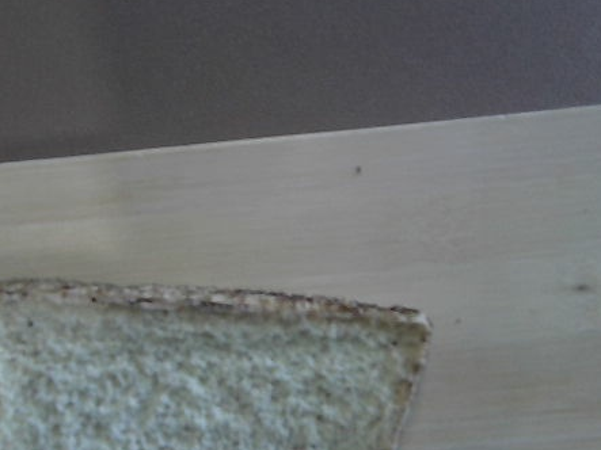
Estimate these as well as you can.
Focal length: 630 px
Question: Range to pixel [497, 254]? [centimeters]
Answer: about 15.8 cm

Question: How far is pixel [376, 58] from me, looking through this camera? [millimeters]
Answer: about 171 mm

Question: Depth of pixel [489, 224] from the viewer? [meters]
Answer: about 0.158 m

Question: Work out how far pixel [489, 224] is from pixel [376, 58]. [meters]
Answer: about 0.053 m

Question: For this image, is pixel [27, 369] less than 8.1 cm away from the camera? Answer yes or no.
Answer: no

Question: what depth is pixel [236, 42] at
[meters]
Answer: about 0.171 m

